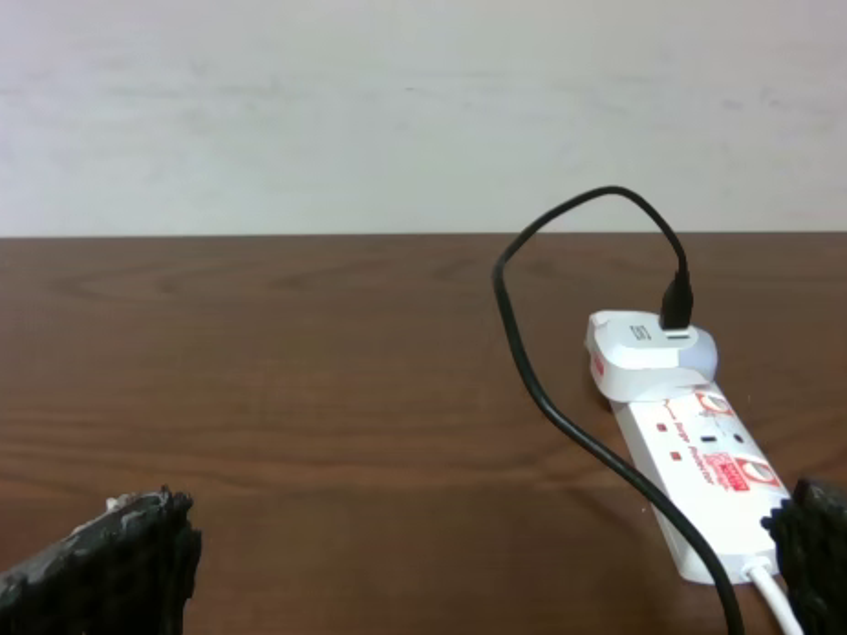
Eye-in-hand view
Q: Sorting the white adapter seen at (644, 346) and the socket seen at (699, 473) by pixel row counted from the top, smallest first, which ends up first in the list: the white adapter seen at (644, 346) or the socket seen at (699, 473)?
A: the white adapter
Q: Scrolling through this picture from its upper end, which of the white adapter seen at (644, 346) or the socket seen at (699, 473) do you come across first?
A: the white adapter
